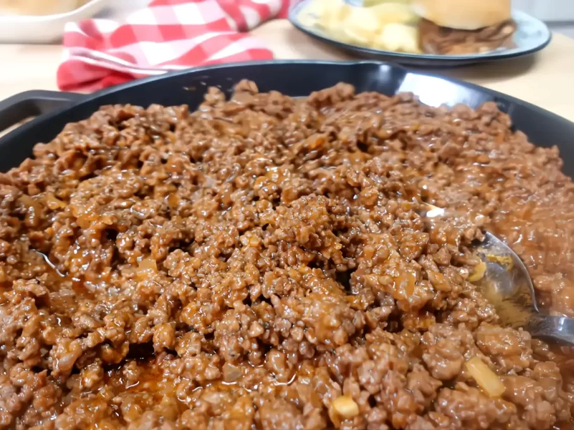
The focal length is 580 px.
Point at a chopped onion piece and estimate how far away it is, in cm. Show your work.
Location: (485, 377)
Edge pixels: (469, 359), (501, 395)
Size in pixels = √((501 - 469)² + (395 - 359)²) = 48 px
Real size ≈ 1.7 cm
Distance = focal length · real size / size in pixels = 580 · 1.7 / 48 = 20.5 cm
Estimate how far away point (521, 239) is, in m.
0.251
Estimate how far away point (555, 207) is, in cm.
25.7
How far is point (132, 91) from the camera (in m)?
0.303
